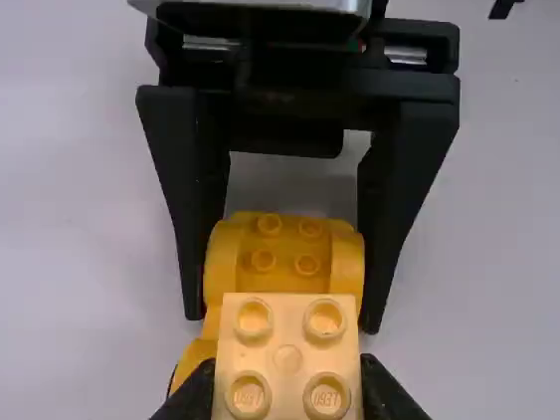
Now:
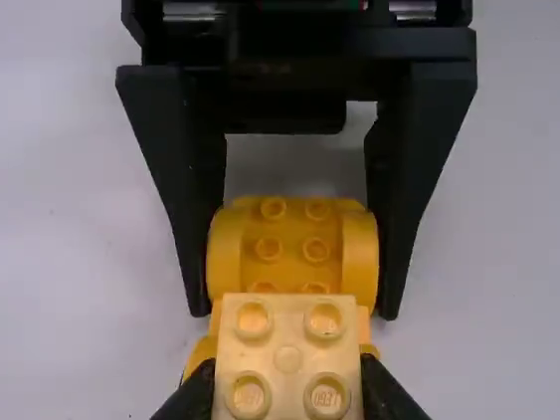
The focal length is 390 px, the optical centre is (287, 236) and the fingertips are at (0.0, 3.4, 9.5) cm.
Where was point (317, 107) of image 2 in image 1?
[316, 134]
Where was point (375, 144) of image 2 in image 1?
[367, 171]
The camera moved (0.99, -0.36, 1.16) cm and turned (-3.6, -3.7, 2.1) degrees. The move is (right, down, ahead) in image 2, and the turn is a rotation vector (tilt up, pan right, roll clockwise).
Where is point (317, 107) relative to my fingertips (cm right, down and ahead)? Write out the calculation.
Same point in image 1: (316, 134)
Lens distortion: small
With the camera's turn undone = (316, 134) rotated by (3.6, 3.7, -2.1) degrees = (338, 105)
Shift in x = 338 - 317 = 21 px
Pixels from centre = 338 - 287 = 51 px
Depth = (focal length * move right - pixels from centre * move ahead) / shift = (390 * 0.99 - 51 * 1.16) / 21 = (386.1 - 59.16) / 21 = 326.94 / 21 = 15.6 cm
Right of the camera = (x - centre x) * depth / focal length = (317 - 287) * 15.6 / 390 = 1.2 cm
Down from the camera = (y - centre y) * depth / focal length = (107 - 236) * 15.6 / 390 = -5.2 cm
From the fingertips = (right, down, depth) - fingertips = (1.2, -5.2, 15.6) - (0.0, 3.4, 9.5) = (1.2, -8.6, 6.1) cm
Between the fingers? no
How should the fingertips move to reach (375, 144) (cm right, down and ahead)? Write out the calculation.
Same point in image 1: (367, 171)
Lens distortion: small
With the camera's turn undone = (367, 171) rotated by (3.6, 3.7, -2.1) degrees = (392, 141)
Shift in x = 392 - 375 = 17 px
Pixels from centre = 392 - 287 = 105 px
Depth = (focal length * move right - pixels from centre * move ahead) / shift = (390 * 0.99 - 105 * 1.16) / 17 = (386.1 - 121.8) / 17 = 264.3 / 17 = 15.5 cm
Right of the camera = (x - centre x) * depth / focal length = (375 - 287) * 15.5 / 390 = 3.5 cm
Down from the camera = (y - centre y) * depth / focal length = (144 - 236) * 15.5 / 390 = -3.7 cm
From the fingertips = (right, down, depth) - fingertips = (3.5, -3.7, 15.5) - (0.0, 3.4, 9.5) = (3.5, -7.1, 6.0) cm
Between the fingers? no
